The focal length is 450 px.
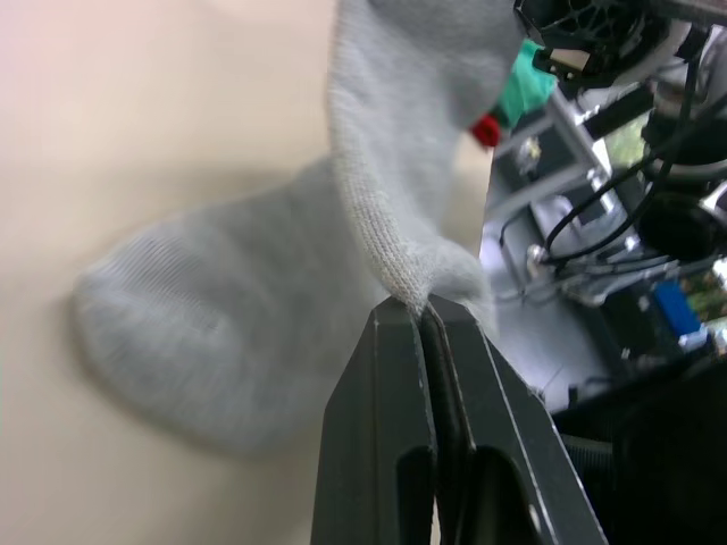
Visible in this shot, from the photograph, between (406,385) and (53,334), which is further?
(53,334)

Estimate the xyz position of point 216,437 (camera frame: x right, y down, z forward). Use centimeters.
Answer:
(-4.2, 4.8, 12.8)

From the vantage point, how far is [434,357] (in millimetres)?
71

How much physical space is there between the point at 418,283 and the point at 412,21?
0.318 feet

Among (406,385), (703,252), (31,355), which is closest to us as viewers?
(406,385)

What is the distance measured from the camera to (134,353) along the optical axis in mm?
121

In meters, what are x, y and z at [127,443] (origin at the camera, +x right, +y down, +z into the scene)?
(-0.060, 0.044, 0.113)

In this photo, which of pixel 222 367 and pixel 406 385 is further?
pixel 222 367

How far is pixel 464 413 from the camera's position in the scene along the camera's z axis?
0.06m

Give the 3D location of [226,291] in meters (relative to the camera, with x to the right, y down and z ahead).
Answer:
(-0.045, 0.006, 0.146)

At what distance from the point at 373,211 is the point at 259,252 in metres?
0.08

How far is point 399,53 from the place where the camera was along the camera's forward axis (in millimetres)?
137

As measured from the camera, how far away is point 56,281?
11.4 centimetres

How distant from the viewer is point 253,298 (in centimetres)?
15.4

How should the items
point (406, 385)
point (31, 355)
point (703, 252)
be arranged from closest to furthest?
point (406, 385)
point (31, 355)
point (703, 252)

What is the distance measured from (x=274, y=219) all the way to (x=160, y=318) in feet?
0.20

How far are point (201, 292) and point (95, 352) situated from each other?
0.113 feet

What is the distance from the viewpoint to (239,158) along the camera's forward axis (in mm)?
176

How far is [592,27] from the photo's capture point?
0.18 metres

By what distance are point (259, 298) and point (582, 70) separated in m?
0.19

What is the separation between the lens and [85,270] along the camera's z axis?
0.389ft

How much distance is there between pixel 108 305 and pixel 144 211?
3.4cm
